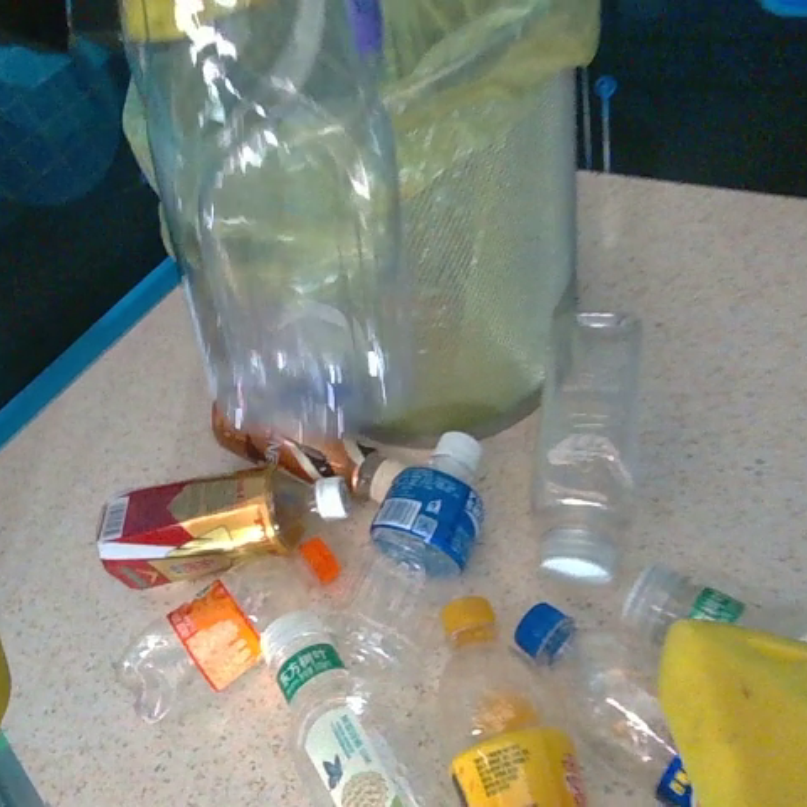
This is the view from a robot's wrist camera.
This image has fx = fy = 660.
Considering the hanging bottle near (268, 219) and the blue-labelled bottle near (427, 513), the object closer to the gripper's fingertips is the hanging bottle.
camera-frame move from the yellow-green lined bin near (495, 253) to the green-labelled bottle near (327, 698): 9 cm to the left, 24 cm down and 1 cm back
